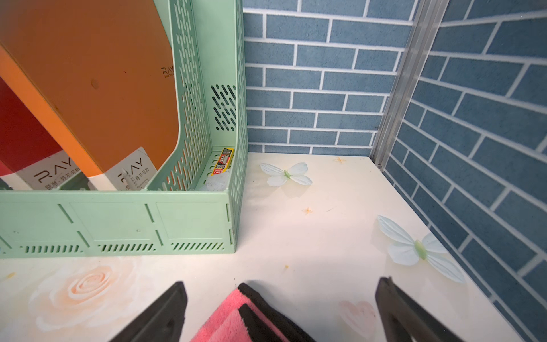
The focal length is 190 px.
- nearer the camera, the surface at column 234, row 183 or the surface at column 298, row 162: the surface at column 234, row 183
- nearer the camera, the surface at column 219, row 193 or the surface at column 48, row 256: the surface at column 219, row 193
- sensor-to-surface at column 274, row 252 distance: 249 millimetres
